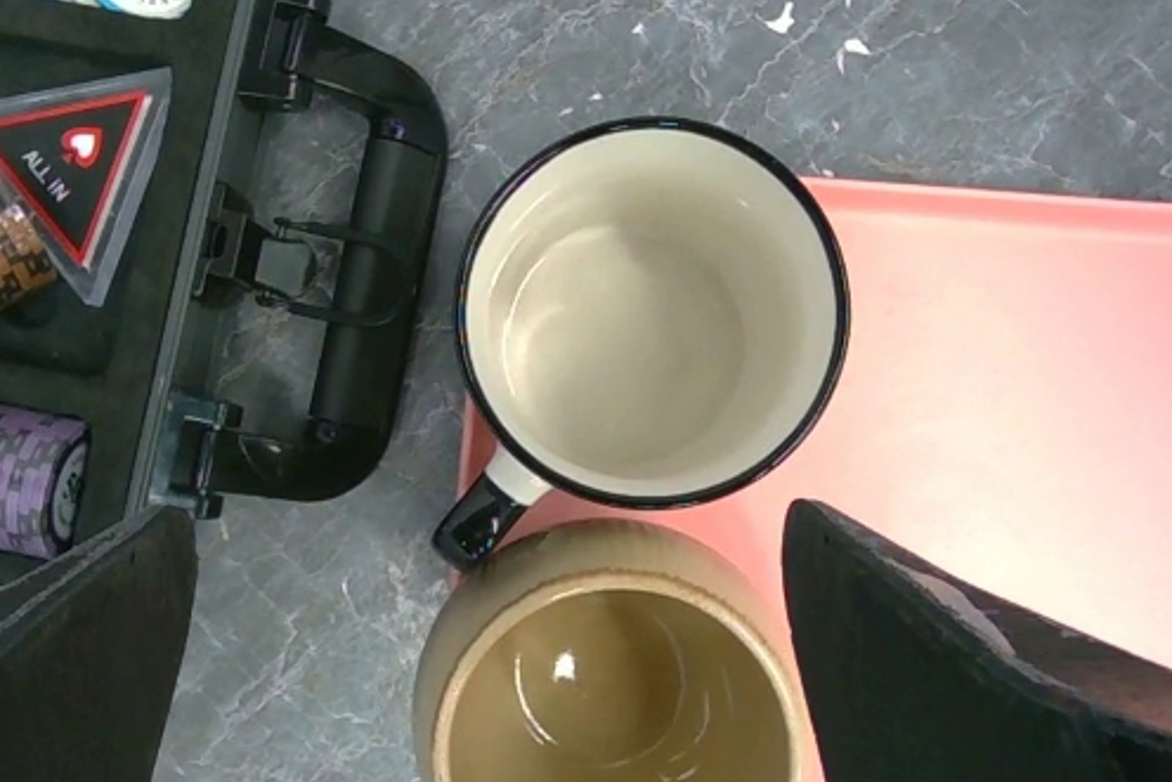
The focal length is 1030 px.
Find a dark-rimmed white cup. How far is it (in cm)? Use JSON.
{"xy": [653, 315], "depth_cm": 31.4}
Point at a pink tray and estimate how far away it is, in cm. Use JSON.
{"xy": [1133, 421], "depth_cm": 31.6}
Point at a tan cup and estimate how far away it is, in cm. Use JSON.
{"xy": [613, 757], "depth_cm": 30.5}
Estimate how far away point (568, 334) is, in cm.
31.8
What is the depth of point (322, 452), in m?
0.307
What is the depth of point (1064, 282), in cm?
31.8
